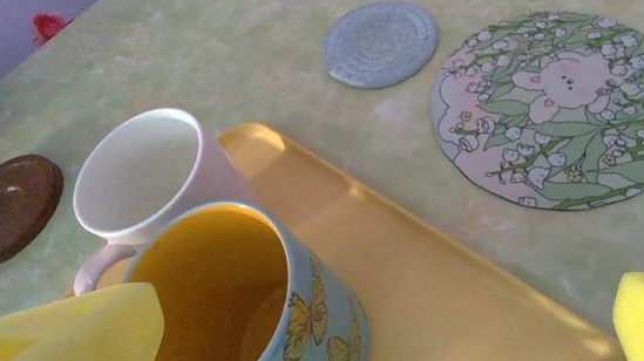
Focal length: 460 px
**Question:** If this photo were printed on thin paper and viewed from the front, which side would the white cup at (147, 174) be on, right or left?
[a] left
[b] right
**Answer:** a

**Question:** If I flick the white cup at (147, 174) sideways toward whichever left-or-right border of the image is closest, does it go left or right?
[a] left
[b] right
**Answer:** a

